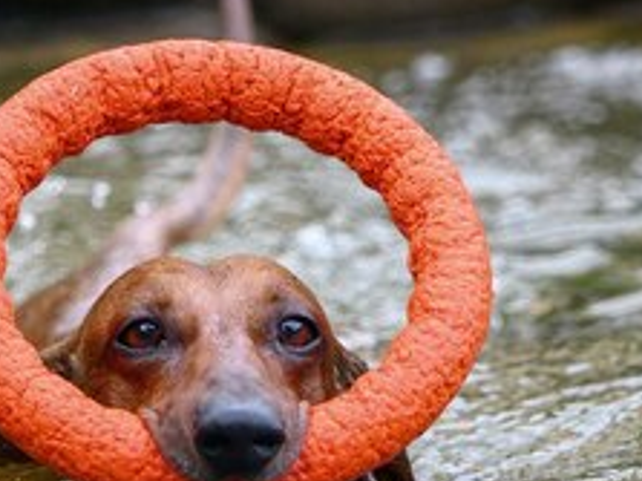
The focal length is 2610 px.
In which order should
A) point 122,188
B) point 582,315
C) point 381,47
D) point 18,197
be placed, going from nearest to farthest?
point 18,197 → point 582,315 → point 122,188 → point 381,47

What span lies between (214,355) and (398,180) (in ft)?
1.49

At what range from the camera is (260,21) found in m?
8.79

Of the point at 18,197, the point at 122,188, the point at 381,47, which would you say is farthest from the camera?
the point at 381,47

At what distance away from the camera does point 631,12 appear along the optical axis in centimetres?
886

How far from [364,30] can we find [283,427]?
5.19 meters

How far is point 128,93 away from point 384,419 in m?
0.68

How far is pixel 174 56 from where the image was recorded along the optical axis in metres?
3.99

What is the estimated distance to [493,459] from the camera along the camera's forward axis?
13.8 ft

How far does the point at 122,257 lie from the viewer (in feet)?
16.7

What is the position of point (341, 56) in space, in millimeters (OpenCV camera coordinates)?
(65, -598, 8486)

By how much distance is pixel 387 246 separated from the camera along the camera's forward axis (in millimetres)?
6114

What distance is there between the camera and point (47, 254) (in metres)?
6.08

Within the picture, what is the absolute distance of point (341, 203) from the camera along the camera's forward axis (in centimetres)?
653

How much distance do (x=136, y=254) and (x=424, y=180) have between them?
128 centimetres

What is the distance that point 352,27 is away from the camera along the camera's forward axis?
8.69 m

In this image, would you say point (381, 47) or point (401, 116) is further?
point (381, 47)

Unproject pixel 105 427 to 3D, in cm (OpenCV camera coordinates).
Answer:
(-30, 26, 366)

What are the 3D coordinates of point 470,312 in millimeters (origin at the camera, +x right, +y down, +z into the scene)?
(218, 105, 3816)

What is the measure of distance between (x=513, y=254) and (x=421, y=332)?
7.26 feet

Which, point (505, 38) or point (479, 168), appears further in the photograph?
point (505, 38)

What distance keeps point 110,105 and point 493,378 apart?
114 centimetres
